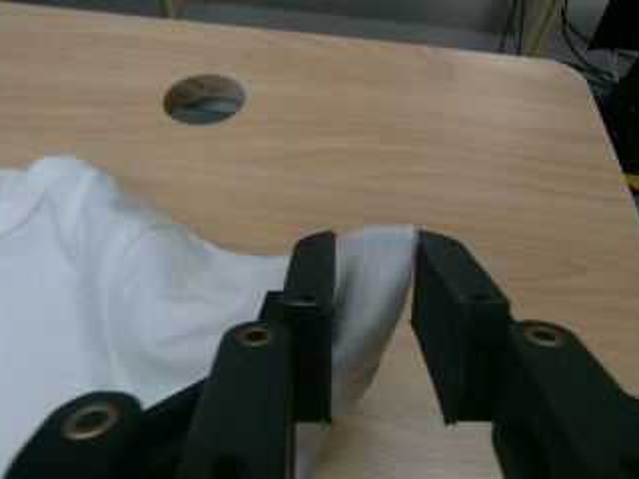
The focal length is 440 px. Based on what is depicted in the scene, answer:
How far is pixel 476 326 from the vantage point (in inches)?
2.85

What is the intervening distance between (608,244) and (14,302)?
0.271 meters

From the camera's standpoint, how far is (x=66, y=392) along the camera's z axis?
165mm

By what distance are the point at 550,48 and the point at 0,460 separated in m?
1.590

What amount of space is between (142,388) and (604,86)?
148.8 cm

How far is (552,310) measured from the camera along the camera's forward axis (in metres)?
0.188

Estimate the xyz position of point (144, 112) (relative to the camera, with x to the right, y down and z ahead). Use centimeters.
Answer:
(-10.3, -7.5, 26.0)

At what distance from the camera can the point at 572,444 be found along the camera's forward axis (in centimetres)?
4.8

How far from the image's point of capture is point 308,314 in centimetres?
7.3

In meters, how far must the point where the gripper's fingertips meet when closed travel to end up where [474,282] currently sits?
0.036

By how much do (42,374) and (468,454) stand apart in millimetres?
162

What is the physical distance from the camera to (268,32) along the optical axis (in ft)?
1.017

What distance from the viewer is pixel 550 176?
235 mm

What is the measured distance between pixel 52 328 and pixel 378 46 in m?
0.258

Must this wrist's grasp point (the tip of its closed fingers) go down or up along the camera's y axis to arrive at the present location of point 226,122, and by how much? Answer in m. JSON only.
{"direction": "up", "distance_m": 0.074}

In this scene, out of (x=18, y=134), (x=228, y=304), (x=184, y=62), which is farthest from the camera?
(x=184, y=62)

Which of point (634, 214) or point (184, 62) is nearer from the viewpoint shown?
point (634, 214)

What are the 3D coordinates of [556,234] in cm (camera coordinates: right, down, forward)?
(11.9, -0.2, 21.2)

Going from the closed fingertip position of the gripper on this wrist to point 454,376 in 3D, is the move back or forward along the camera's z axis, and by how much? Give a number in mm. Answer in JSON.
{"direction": "back", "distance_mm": 34}

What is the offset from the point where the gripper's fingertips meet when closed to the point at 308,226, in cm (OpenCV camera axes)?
(-1.9, -1.3, 10.1)

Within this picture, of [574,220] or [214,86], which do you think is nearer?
[574,220]

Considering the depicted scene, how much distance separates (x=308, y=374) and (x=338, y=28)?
1451 millimetres

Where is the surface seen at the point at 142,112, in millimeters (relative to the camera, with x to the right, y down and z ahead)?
(-104, -75, 260)

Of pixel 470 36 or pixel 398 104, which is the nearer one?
pixel 398 104

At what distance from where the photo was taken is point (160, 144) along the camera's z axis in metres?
0.245

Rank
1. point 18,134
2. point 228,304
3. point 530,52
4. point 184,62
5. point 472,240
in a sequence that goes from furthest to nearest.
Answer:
point 530,52 → point 184,62 → point 18,134 → point 472,240 → point 228,304

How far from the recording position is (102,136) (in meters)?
0.247
